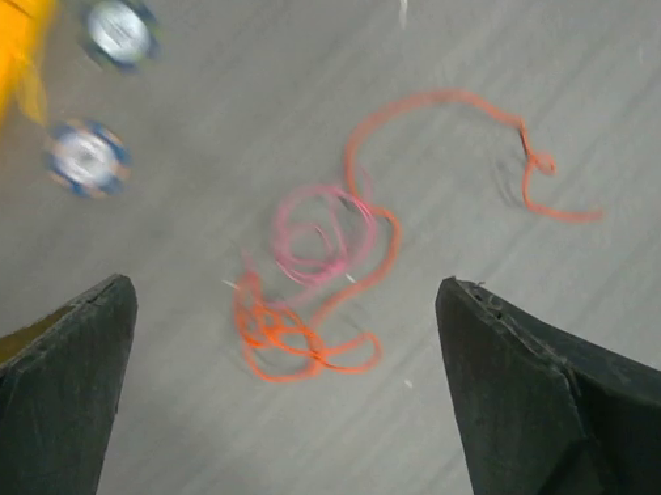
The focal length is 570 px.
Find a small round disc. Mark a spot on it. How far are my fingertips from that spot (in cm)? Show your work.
Where the fingertips would meet: at (292, 288), depth ≈ 14.9 cm
Small round disc: at (87, 155), depth ≈ 31.1 cm
Ahead = object depth − fingertip depth = 31.1 − 14.9 = 16.2 cm
Right of the fingertips ≈ -11.7 cm
Down from the fingertips ≈ -5.3 cm
Straight-line distance = √(ahead² + right² + down²) = √(16.2² + (-11.7)² + (-5.3)²) = 20.7 cm
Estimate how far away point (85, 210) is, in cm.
31.4
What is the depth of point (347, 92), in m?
0.323
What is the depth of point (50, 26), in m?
0.305
